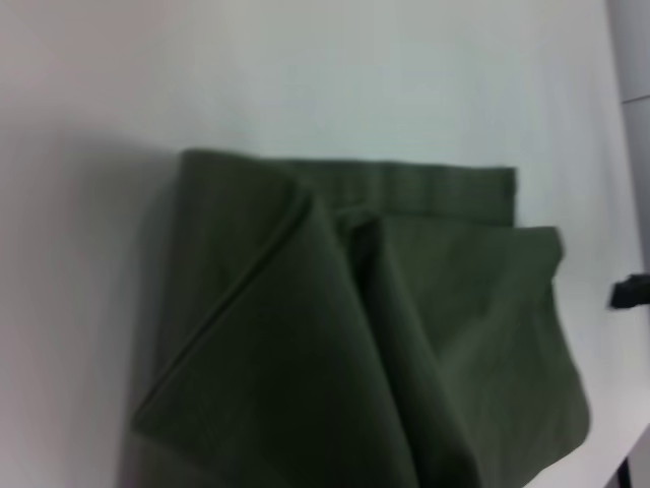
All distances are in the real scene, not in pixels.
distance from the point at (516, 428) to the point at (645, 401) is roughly 37.9 centimeters
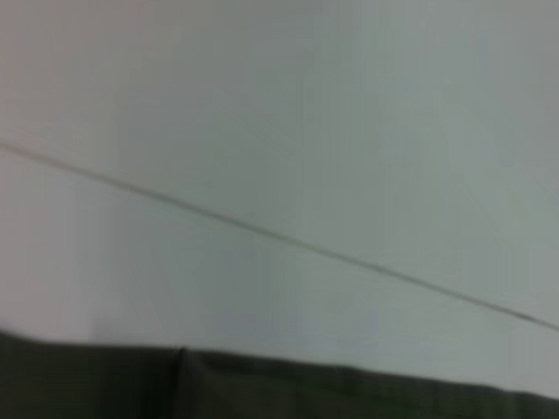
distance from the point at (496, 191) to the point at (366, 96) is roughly 13.2 centimeters
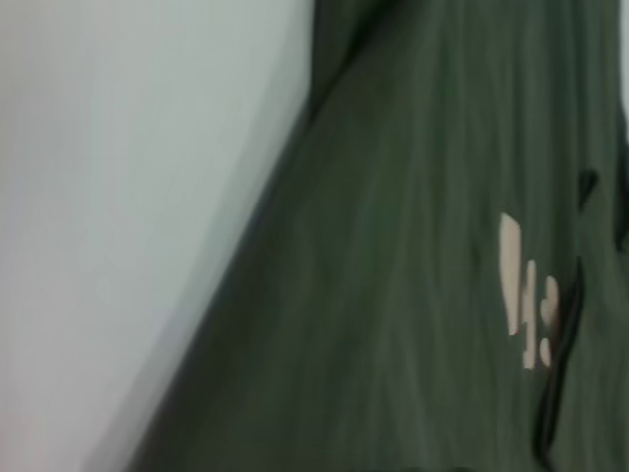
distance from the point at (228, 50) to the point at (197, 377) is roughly 7.4 centimeters
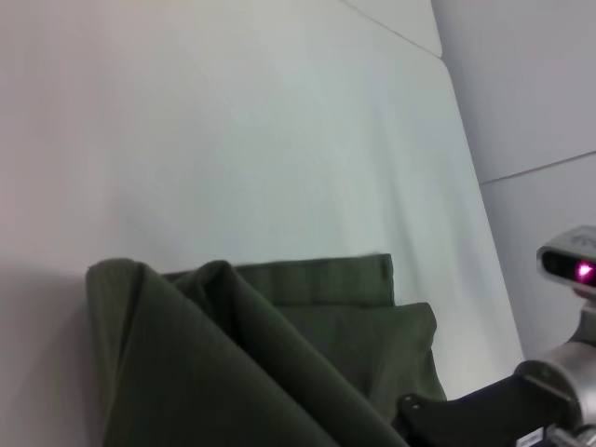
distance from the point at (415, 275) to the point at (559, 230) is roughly 34.7 centimeters
